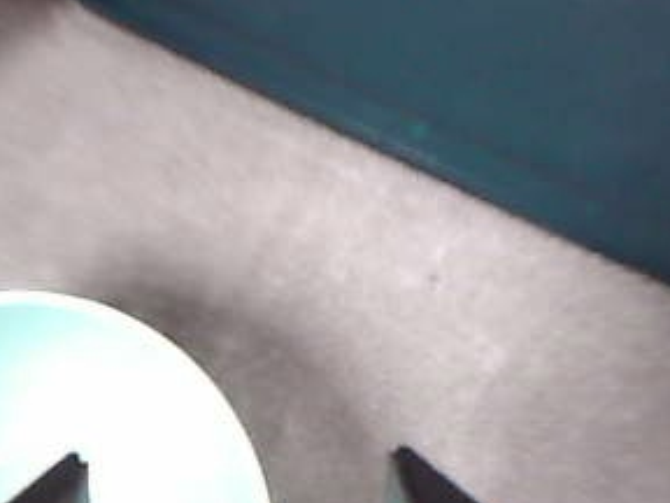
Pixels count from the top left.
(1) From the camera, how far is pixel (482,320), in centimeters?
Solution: 27.7 centimetres.
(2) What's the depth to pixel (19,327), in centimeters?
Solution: 23.8 centimetres.
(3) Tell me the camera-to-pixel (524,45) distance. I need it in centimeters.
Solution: 29.2 centimetres.
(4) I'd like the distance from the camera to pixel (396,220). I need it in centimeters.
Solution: 28.6 centimetres.
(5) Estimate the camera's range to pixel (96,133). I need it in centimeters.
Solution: 29.8 centimetres.
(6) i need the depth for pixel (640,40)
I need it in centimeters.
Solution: 29.1 centimetres.
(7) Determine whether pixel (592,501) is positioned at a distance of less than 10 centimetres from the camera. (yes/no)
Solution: No.
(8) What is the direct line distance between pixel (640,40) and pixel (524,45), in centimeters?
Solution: 3.0 centimetres.
